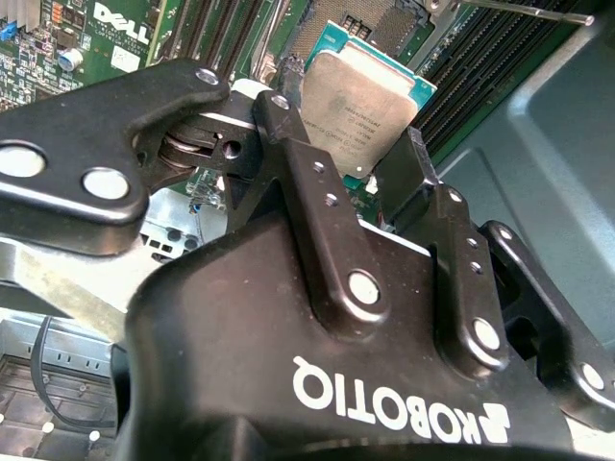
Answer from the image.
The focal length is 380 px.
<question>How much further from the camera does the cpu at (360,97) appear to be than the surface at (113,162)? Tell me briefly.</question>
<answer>Just about 2.6 inches.</answer>
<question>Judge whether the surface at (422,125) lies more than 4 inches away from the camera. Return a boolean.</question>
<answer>True</answer>
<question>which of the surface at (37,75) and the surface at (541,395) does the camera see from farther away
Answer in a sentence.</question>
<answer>The surface at (37,75), it's more distant.</answer>
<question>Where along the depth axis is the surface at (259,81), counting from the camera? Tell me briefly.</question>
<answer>About 7.8 inches from the camera.</answer>
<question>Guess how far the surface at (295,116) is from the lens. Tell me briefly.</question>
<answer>Close to 3.9 inches.</answer>
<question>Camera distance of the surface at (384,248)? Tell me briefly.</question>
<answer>Approximately 3.2 inches.</answer>
